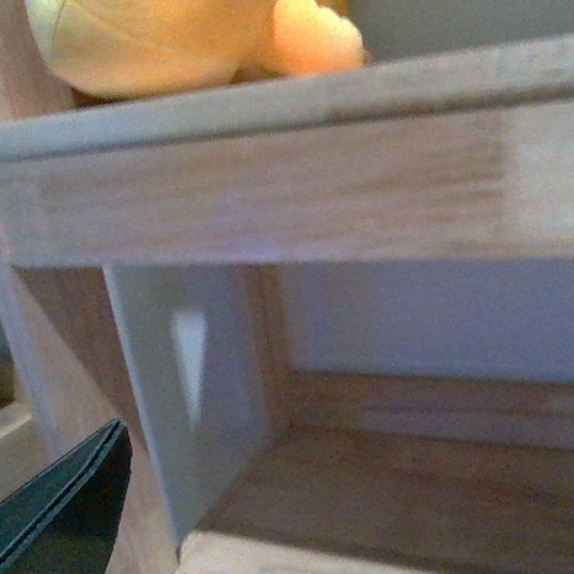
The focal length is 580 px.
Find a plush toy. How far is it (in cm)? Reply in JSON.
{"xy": [126, 26], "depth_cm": 24.5}
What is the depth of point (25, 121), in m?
0.262
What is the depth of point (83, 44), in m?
0.247
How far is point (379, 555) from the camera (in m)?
0.436
